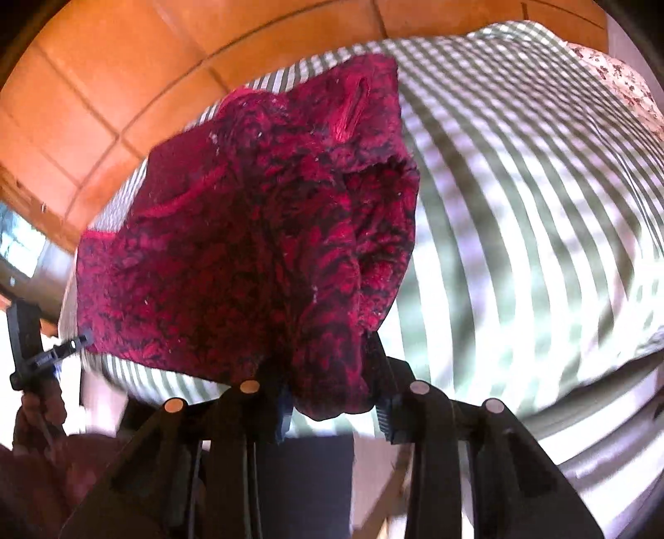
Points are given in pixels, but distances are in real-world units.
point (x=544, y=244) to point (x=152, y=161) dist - 46.7 cm
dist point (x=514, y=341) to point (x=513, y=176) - 11.7 cm
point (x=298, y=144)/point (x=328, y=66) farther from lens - Point (x=328, y=66)
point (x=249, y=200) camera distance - 10.8 cm
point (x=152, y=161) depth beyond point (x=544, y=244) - 15.8 cm
